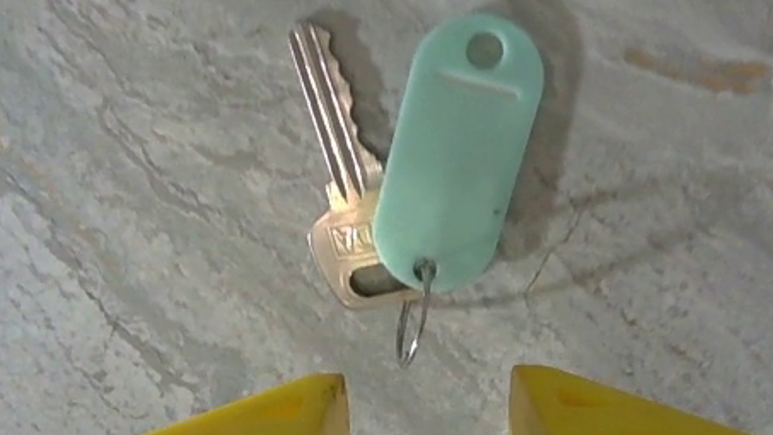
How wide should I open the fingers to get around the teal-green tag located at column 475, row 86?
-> 0.9 inches
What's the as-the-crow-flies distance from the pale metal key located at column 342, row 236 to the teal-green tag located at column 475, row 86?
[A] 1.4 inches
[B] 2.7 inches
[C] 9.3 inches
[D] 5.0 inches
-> [A] 1.4 inches
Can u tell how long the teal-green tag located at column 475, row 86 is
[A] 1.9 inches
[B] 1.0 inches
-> [A] 1.9 inches
